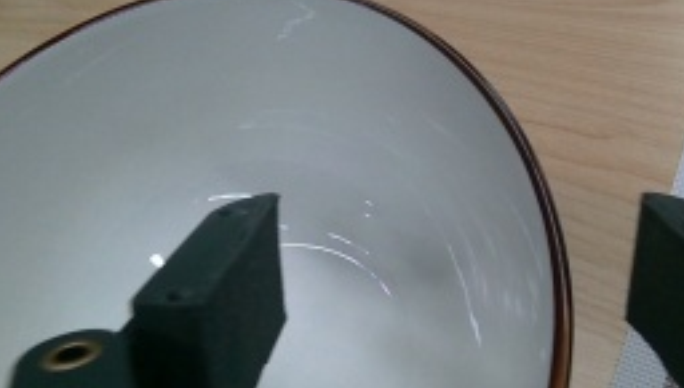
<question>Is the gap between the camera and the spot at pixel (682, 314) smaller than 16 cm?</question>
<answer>yes</answer>
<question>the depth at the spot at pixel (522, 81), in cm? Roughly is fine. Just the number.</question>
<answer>25</answer>
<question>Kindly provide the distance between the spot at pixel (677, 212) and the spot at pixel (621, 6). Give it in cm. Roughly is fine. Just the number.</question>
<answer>22</answer>
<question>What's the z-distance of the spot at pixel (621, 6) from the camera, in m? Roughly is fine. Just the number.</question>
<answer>0.27</answer>
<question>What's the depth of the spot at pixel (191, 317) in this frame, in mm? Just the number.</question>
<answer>69</answer>
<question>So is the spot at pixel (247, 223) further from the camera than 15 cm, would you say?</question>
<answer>no</answer>
